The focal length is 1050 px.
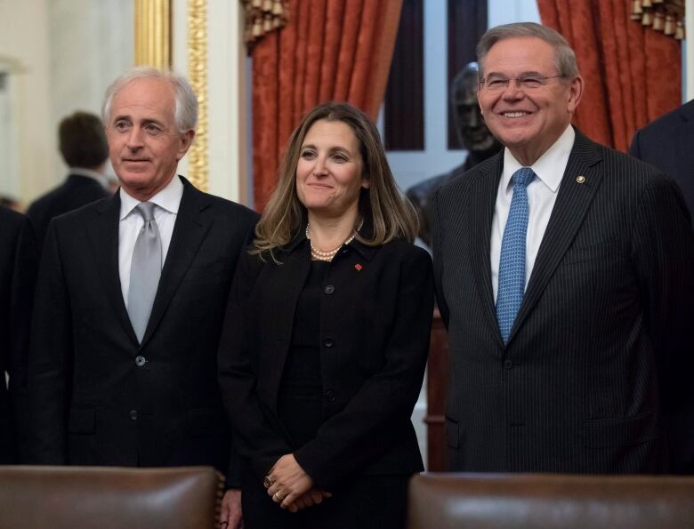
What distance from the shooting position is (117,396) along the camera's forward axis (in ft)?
9.34

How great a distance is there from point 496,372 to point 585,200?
492 mm

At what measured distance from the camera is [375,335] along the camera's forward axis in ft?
8.93

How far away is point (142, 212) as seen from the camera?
298cm

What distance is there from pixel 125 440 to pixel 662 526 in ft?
5.09

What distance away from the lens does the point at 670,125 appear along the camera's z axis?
3297 mm

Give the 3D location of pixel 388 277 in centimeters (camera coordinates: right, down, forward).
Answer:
(11, 4, 277)

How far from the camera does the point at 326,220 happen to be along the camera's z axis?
289cm

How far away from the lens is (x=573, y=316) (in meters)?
2.59

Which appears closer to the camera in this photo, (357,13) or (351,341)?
(351,341)

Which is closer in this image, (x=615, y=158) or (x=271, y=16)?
(x=615, y=158)

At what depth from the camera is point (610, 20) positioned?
4949mm

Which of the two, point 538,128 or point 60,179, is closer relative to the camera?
point 538,128

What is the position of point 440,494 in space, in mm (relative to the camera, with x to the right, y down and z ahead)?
(168, 412, 1875)

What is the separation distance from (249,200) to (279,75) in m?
0.64

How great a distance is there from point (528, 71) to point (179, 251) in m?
1.06

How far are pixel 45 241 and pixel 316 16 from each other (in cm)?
255

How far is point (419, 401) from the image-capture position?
712 cm

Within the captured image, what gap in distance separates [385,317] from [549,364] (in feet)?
1.43

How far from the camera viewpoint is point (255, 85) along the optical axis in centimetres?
521

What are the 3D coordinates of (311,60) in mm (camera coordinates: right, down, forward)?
(-173, -1009, 5172)
